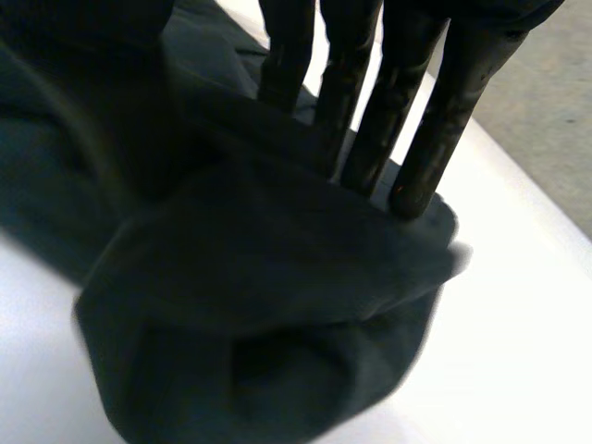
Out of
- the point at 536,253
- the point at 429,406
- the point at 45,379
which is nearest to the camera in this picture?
the point at 45,379

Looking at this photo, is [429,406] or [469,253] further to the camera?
[469,253]

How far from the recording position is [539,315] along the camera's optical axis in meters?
0.287

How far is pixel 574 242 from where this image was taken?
49.2 centimetres

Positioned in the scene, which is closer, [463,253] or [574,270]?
[463,253]

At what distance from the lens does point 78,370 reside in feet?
0.385

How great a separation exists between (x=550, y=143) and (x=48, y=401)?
733 millimetres

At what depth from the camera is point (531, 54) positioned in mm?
646

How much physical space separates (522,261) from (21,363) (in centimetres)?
38.4

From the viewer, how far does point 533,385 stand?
0.222 m

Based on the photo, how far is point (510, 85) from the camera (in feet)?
2.205

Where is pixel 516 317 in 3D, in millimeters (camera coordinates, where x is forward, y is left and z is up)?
(266, -165, -73)

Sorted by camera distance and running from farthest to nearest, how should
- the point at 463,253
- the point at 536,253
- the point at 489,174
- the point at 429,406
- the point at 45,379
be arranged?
the point at 489,174
the point at 536,253
the point at 463,253
the point at 429,406
the point at 45,379

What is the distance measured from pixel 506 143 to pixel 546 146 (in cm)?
6.8

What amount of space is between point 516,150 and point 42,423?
74.7 centimetres

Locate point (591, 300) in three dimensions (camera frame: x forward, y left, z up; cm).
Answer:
(37.0, -30.6, -8.3)

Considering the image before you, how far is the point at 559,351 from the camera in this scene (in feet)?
0.862

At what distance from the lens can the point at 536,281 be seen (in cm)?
33.1

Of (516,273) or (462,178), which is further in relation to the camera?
(462,178)

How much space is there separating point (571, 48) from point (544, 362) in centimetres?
59.1

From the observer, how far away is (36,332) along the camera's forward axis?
4.61 inches

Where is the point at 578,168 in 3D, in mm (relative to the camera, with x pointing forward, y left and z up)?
(570, -452, 79)

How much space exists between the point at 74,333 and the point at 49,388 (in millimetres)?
19
